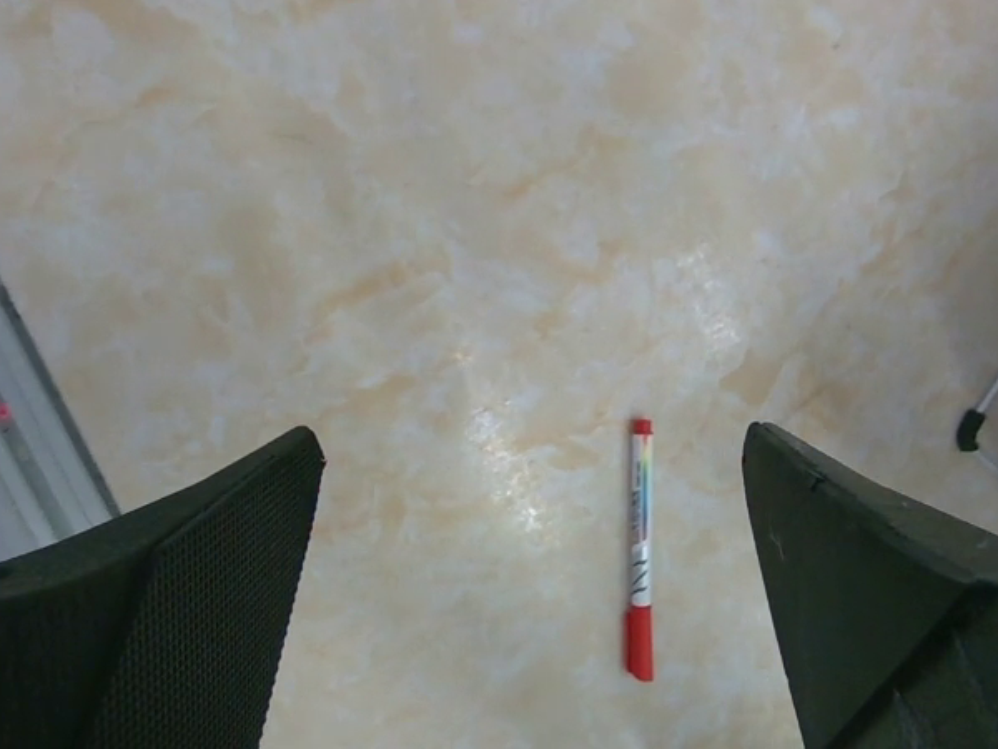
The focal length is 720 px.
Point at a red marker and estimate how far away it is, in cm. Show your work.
Location: (641, 495)
Edges: (637, 420), (639, 679)
Size in the image = √((639 − 637)² + (679 − 420)²) = 259 px
True size ≈ 14.1 cm
Depth = focal length × true size / size in the image = 720 × 14.1 / 259 = 39.2 cm
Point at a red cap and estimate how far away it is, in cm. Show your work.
Location: (641, 615)
Edges: (638, 608), (641, 679)
Size in the image = √((641 − 638)² + (679 − 608)²) = 71 px
True size ≈ 3.8 cm
Depth = focal length × true size / size in the image = 720 × 3.8 / 71 = 38.5 cm
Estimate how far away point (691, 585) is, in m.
0.403
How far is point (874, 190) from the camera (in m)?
0.424
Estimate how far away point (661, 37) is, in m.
0.397
